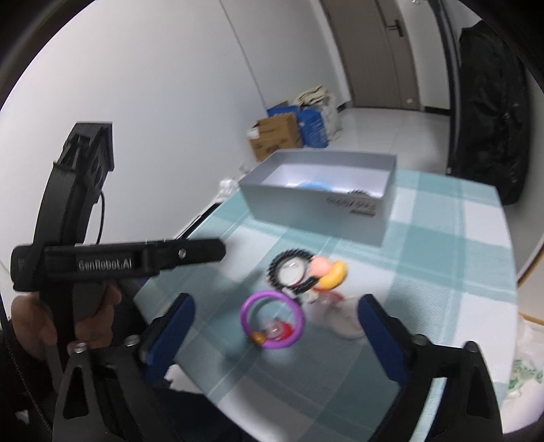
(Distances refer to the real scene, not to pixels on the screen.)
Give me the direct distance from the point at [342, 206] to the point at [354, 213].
Around 13mm, point to point.
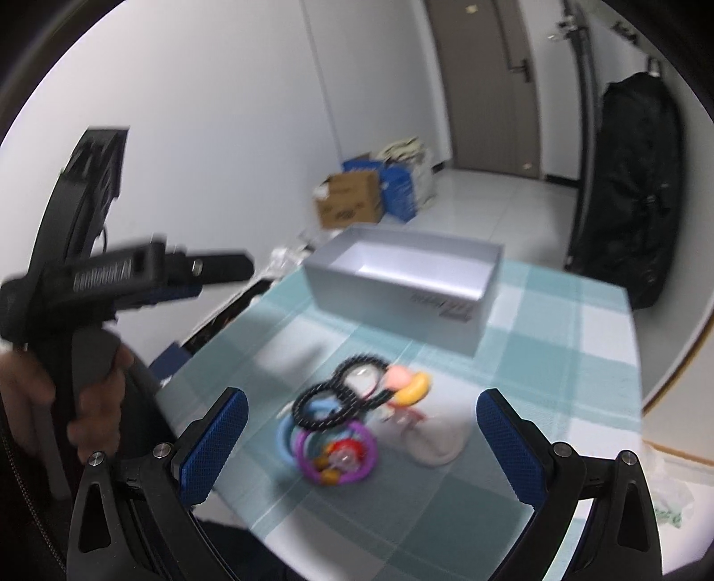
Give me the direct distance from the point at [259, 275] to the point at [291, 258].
Around 163mm, point to point.
